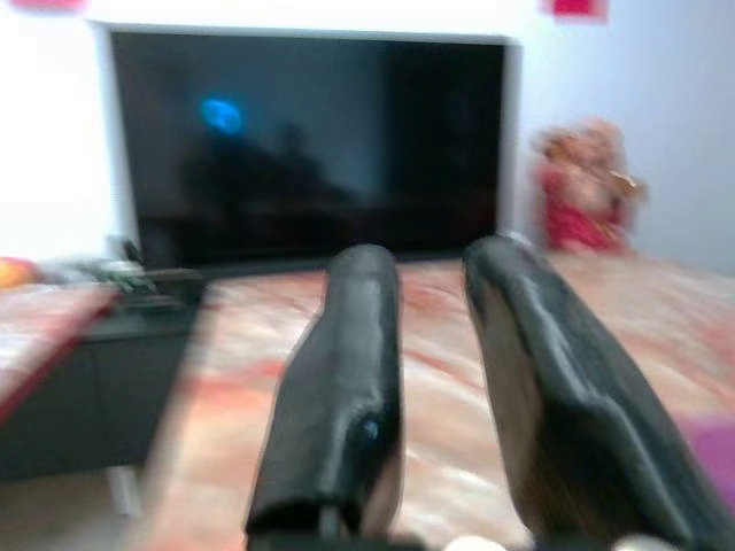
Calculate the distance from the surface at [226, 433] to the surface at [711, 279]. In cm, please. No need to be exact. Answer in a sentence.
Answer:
Measured in 3D, the distance from the surface at [226, 433] to the surface at [711, 279] is 86 centimeters.
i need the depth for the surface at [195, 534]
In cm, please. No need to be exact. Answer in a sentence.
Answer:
From the viewpoint of this photo, the surface at [195, 534] is 30 centimeters away.
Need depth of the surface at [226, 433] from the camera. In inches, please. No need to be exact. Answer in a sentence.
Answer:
In camera coordinates, the surface at [226, 433] has a depth of 16 inches.
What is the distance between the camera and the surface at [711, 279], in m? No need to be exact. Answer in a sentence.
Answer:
From the lens, the surface at [711, 279] is about 0.82 meters away.
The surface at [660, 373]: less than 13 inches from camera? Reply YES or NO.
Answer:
NO
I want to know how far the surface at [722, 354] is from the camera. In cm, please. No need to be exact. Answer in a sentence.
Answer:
The surface at [722, 354] appears at a camera distance of 51 centimeters.
